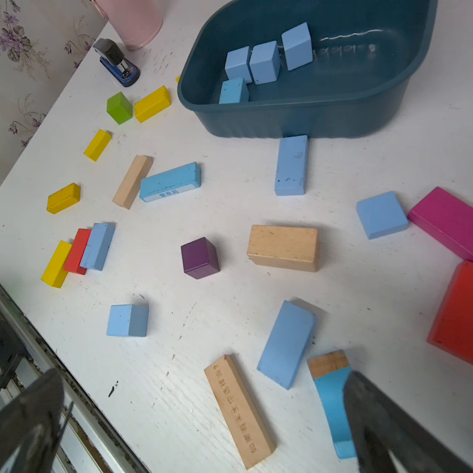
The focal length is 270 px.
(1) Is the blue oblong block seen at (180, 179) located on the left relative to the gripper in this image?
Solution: yep
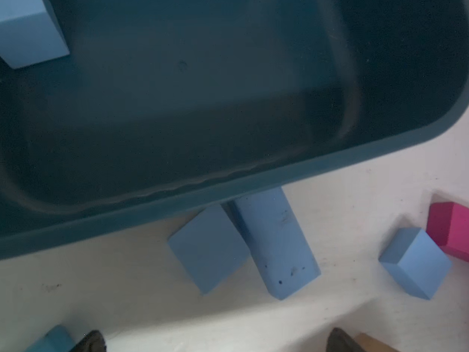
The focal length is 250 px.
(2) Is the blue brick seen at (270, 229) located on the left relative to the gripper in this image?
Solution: nope
